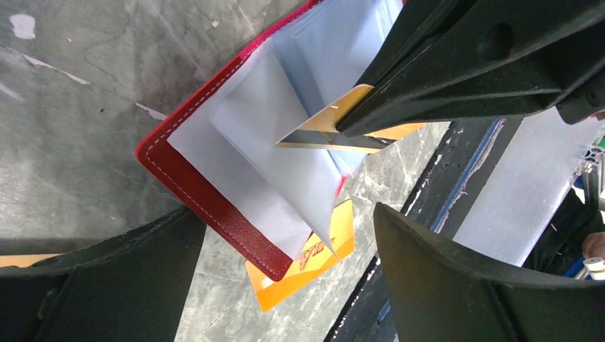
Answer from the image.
How far is the fingertip position from the holder at (239, 229)?
=> 25 mm
